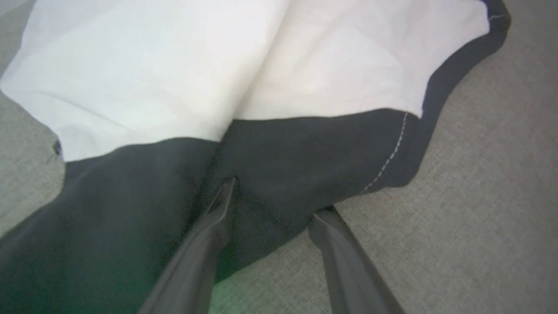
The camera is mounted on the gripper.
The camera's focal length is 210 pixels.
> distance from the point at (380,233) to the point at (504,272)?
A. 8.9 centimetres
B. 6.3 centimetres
B.
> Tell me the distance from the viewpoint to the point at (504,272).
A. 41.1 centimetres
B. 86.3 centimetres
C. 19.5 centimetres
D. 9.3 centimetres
D.
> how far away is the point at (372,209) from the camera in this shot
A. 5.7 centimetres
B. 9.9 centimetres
B.
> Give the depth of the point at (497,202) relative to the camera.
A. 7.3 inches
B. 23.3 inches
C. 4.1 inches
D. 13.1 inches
C.
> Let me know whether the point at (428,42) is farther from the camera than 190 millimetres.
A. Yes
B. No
B.
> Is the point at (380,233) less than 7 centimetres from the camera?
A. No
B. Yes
A.
